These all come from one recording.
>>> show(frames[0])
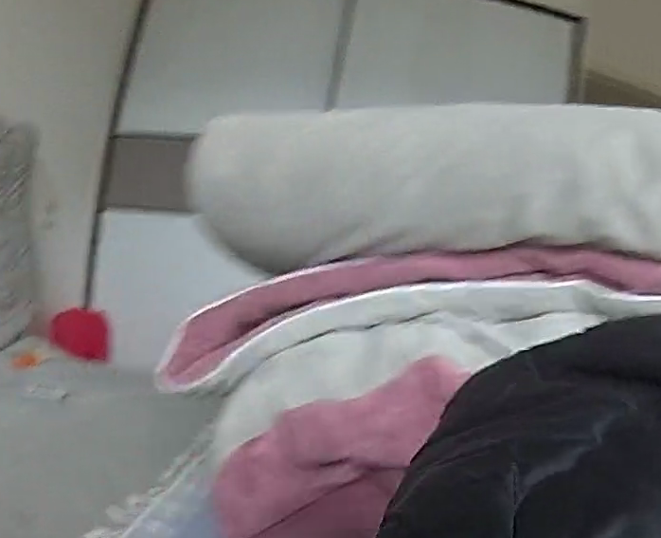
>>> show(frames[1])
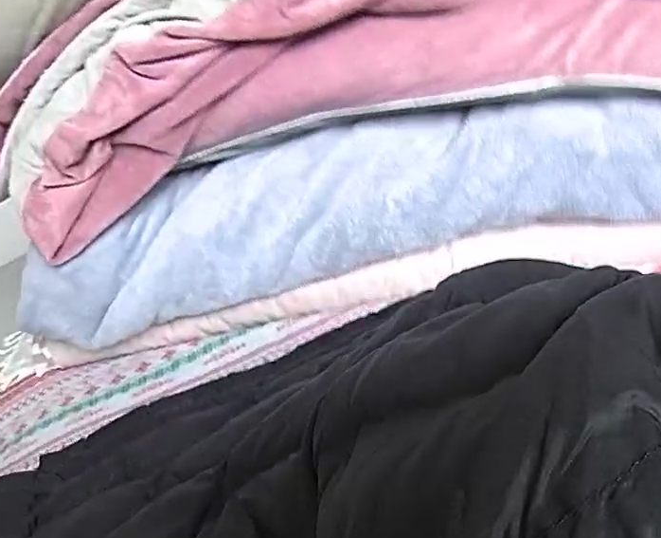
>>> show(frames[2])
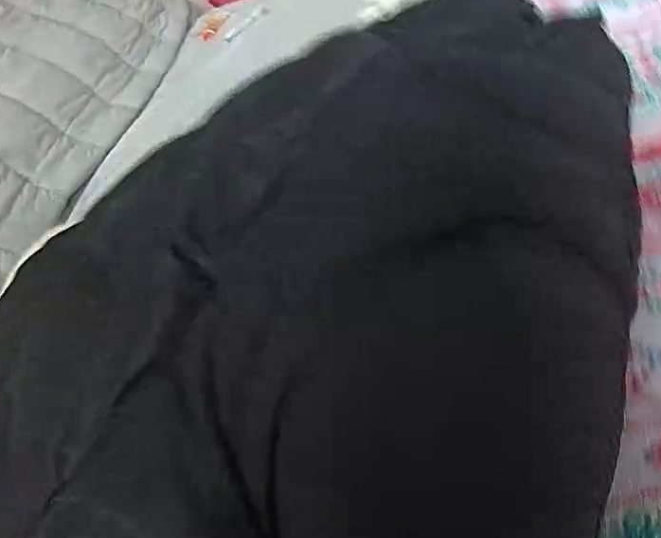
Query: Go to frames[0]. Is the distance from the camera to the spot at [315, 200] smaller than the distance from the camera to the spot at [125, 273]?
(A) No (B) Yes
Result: (B) Yes
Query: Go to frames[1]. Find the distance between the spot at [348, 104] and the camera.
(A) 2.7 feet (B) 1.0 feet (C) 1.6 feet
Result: (C) 1.6 feet
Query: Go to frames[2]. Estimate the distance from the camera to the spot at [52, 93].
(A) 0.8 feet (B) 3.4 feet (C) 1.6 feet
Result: (B) 3.4 feet
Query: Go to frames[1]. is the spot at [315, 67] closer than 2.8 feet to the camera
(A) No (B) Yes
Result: (B) Yes
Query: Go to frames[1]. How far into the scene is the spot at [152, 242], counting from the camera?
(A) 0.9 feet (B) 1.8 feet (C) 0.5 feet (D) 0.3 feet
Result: (B) 1.8 feet
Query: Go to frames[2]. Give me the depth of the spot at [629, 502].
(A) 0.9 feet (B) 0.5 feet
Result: (B) 0.5 feet
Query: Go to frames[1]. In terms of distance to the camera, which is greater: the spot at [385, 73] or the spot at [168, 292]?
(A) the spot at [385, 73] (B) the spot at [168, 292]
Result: (B) the spot at [168, 292]
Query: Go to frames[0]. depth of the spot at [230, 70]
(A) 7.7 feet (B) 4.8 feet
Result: (A) 7.7 feet
